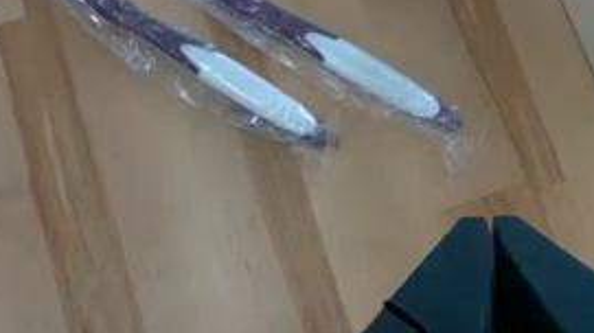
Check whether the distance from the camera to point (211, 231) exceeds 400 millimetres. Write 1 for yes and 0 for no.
0
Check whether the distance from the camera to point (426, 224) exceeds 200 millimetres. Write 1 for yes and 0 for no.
1
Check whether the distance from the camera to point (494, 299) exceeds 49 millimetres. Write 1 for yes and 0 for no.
1
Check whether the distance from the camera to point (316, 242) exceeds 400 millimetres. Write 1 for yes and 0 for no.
0
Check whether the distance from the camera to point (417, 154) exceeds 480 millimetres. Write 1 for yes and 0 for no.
0
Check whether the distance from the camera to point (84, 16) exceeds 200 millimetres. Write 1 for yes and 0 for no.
1
